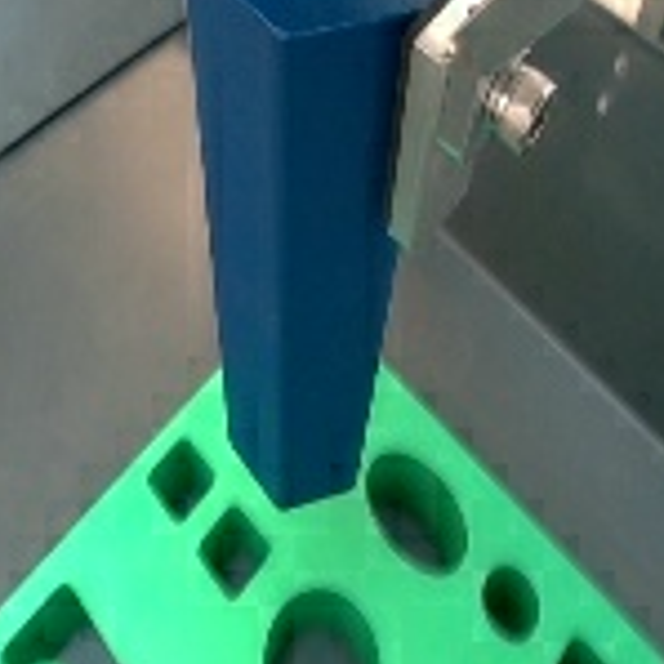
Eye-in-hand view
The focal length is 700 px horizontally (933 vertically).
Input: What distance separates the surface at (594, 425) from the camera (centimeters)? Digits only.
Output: 43.7
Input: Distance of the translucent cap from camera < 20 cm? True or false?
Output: translucent cap not visible
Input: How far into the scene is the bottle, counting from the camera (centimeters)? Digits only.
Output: bottle not visible
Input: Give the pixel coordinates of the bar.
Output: (305, 171)
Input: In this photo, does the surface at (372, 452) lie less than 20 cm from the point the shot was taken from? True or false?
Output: false
